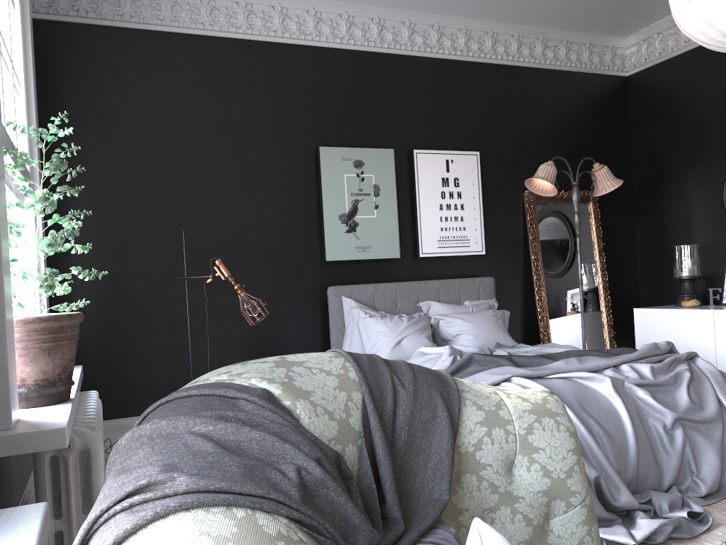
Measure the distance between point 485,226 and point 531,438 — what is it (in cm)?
489

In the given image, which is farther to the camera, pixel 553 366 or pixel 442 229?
pixel 442 229

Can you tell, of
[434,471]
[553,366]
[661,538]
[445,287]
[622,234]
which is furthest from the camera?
[622,234]

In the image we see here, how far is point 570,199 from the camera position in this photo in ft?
22.6

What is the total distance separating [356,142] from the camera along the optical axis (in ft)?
19.5

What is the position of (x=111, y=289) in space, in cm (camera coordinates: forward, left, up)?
(510, 204, -3)

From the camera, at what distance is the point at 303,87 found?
5.76m

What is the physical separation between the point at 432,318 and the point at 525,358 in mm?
1680

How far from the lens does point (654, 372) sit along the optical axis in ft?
12.9

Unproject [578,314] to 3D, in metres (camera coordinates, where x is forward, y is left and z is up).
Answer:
(6.76, -2.32, -0.32)

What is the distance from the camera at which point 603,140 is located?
713 centimetres

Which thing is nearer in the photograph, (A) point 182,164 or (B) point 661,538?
(B) point 661,538

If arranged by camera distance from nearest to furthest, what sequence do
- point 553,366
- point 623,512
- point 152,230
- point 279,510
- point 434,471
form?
point 279,510 → point 434,471 → point 623,512 → point 553,366 → point 152,230

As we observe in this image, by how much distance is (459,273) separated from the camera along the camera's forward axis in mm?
6363

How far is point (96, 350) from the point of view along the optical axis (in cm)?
505

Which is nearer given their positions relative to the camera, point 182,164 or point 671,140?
point 182,164

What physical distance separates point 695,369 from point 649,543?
4.71 ft

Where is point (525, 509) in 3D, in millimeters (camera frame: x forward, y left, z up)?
(1645, -424, -588)

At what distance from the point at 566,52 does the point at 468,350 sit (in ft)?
12.7

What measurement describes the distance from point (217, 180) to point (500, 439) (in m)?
4.31

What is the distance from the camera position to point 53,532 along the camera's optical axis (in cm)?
240

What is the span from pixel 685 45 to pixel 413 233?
11.4ft

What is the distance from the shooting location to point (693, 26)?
2829 millimetres
